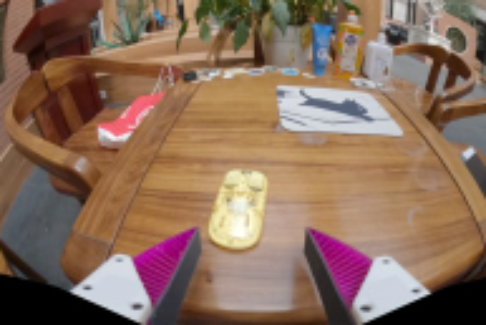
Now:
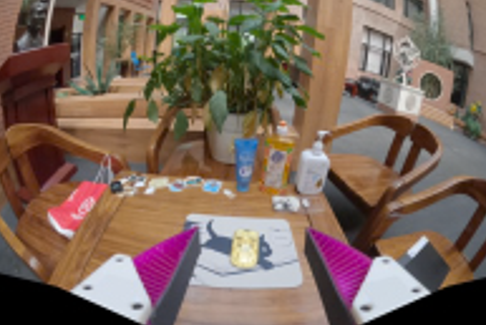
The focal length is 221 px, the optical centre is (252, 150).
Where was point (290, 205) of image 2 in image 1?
[367, 84]
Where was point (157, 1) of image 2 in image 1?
out of view
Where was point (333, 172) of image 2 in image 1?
hidden
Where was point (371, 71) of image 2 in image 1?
[398, 20]
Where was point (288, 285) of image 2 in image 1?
[392, 134]
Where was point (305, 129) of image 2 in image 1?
hidden
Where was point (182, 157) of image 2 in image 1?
hidden
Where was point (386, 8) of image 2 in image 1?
out of view
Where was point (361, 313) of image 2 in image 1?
on the gripper
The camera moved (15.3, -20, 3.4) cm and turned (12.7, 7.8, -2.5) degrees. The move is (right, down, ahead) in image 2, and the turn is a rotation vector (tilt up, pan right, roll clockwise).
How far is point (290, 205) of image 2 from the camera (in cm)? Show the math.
In image 1: (367, 84)
Lens distortion: too large to triangulate
Depth by eye ≈ 58.9 cm
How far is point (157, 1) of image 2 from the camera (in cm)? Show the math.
In image 1: out of view, so can't triangulate
Depth by eye ≈ 584.8 cm
